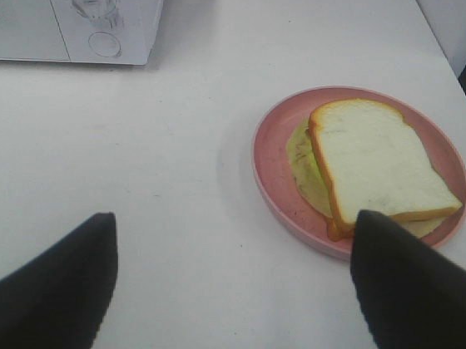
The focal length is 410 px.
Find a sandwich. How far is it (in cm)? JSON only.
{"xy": [377, 164], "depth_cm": 37.9}
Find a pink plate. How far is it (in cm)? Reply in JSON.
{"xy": [270, 175], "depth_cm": 42.0}
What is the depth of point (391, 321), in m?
0.098
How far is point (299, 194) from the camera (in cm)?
40.6
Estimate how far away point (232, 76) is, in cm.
52.8
